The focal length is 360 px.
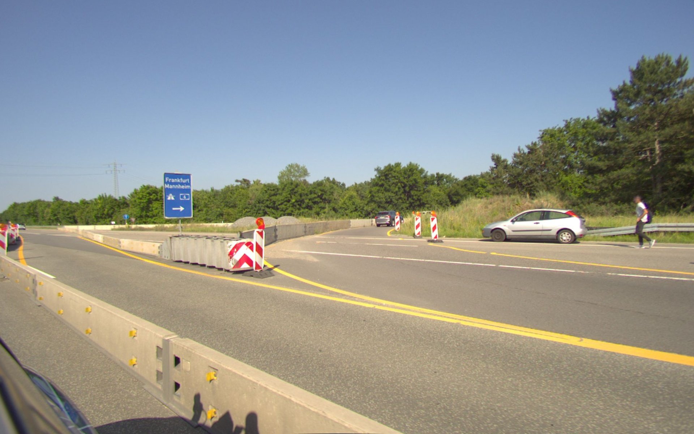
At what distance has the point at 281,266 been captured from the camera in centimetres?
1077

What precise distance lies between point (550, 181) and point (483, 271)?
36.1 meters

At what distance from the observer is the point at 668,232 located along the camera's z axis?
48.4ft

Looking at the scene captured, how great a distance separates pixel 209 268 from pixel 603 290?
31.8ft

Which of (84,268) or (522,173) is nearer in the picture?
(84,268)

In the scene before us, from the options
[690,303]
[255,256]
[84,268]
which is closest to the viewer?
[690,303]

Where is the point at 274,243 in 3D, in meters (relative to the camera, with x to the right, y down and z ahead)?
(-3.54, 1.40, 18.91)

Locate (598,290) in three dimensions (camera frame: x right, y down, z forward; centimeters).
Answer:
(455, 128, 640)

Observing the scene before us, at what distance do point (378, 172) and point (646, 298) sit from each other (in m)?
64.1

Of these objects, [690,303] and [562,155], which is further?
[562,155]

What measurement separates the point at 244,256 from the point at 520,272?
684 centimetres

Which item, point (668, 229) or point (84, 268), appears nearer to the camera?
point (84, 268)

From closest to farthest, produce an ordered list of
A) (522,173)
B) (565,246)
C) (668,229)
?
1. (565,246)
2. (668,229)
3. (522,173)

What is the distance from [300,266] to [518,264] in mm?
5896

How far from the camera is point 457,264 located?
9.76m

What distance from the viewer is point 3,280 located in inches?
370

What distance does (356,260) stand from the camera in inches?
438

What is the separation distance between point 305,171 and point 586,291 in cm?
6800

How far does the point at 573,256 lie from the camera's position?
34.1 ft

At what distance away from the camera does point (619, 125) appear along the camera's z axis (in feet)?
97.2

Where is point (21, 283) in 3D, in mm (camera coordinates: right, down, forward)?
(-6916, 1407, 7788)

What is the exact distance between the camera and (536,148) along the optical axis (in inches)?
1589

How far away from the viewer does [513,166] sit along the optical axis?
4123 cm
